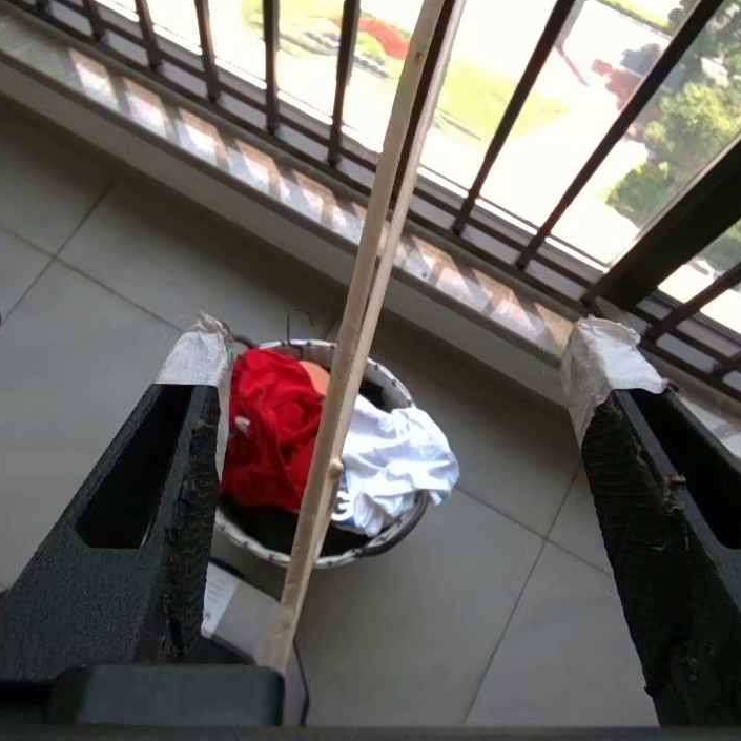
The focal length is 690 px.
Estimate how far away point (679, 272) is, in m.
1.068
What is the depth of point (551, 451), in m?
1.413
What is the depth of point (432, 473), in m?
1.037
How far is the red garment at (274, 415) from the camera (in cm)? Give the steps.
True span ≈ 23.3 cm
Opposite edges: (266, 505), (280, 353)
Span in the image = sqrt((280 - 266)^2 + (505 - 353)^2) = 153 px
Depth = focal length * true span / span in the image = 690 * 23.3 / 153 = 105.1 cm
